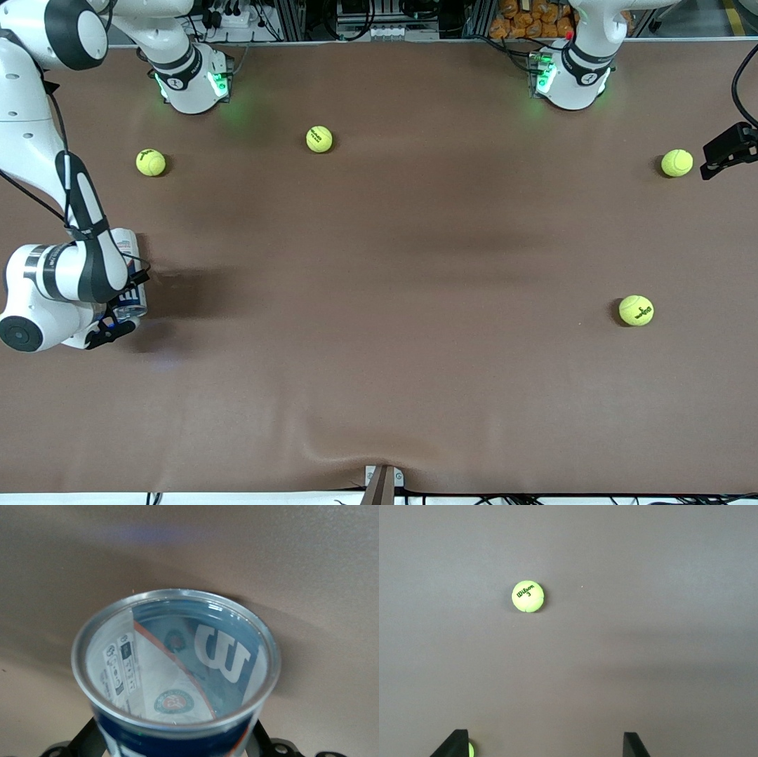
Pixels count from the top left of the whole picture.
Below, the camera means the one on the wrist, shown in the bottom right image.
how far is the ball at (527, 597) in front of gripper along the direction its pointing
about 401 mm

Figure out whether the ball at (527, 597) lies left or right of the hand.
left

